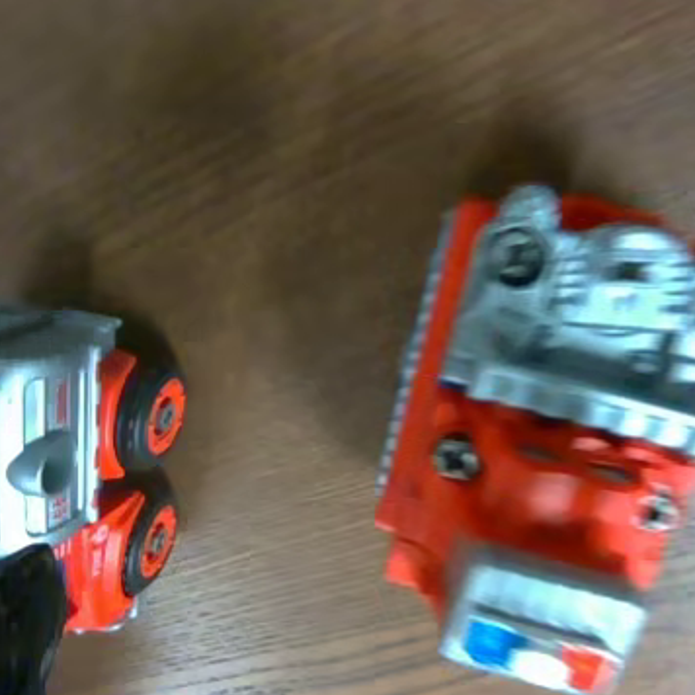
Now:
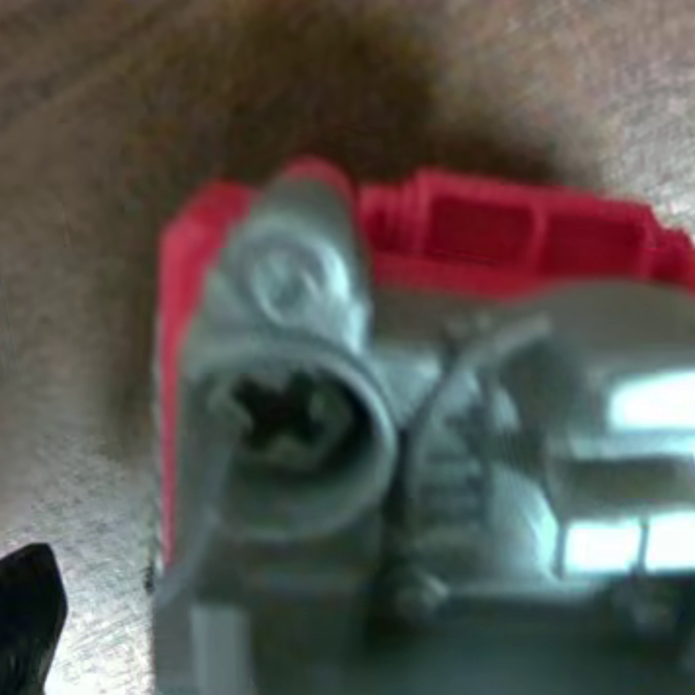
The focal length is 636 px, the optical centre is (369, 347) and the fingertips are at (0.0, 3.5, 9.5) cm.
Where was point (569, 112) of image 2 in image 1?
[644, 188]
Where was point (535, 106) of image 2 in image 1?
[626, 183]
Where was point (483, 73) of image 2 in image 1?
[601, 162]
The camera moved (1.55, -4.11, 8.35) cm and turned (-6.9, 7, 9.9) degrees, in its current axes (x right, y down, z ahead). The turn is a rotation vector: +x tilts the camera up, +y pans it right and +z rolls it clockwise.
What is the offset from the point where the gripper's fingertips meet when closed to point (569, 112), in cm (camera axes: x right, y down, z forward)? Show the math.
In image 1: (644, 188)
Lens distortion: small
Corrected for the turn = (644, 188) rotated by (6.9, -7, -9.9) degrees = (528, 73)
Shift in x = 528 - 569 = -41 px
Pixels from centre = 528 - 369 = 159 px
Depth = (focal length · move right - pixels from centre · move ahead) / shift = (636 · 1.55 - 159 · 8.35) / (-41) = (985.8 - 1327.65) / (-41) = -341.85 / (-41) = 8.3 cm
Right of the camera = (x - centre x) · depth / focal length = (569 - 369) · 8.3 / 636 = 2.6 cm
Down from the camera = (y - centre y) · depth / focal length = (112 - 347) · 8.3 / 636 = -3.1 cm
From the fingertips = (right, down, depth) - fingertips = (2.6, -3.1, 8.3) - (0.0, 3.5, 9.5) = (2.6, -6.6, -1.2) cm
Is that point where the fingertips would close? no
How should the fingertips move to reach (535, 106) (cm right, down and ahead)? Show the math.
In image 1: (626, 183)
Lens distortion: small
Corrected for the turn = (626, 183) rotated by (6.9, -7, -9.9) degrees = (510, 71)
Shift in y = 71 - 106 = -35 px
Pixels from centre = 71 - 347 = -276 px
Depth = (focal length · move down - pixels from centre · move ahead) / shift = (636 · (-4.11) - (-276) · 8.35) / (-35) = (-2613.96 - (-2304.6)) / (-35) = -309.36 / (-35) = 8.8 cm
Right of the camera = (x - centre x) · depth / focal length = (535 - 369) · 8.8 / 636 = 2.3 cm
Down from the camera = (y - centre y) · depth / focal length = (106 - 347) · 8.8 / 636 = -3.3 cm
From the fingertips = (right, down, depth) - fingertips = (2.3, -3.3, 8.8) - (0.0, 3.5, 9.5) = (2.3, -6.8, -0.7) cm
Is that point where the fingertips would close? no
